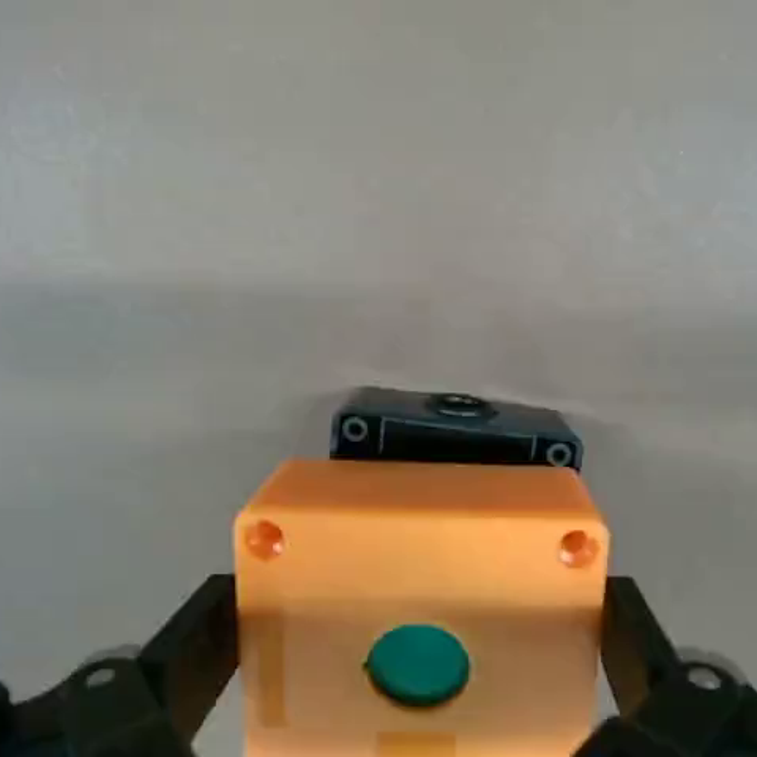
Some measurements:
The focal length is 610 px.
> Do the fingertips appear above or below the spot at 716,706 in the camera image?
Above.
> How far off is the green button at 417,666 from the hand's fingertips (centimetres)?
~2.8 cm.
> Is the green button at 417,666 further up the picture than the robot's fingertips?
No.
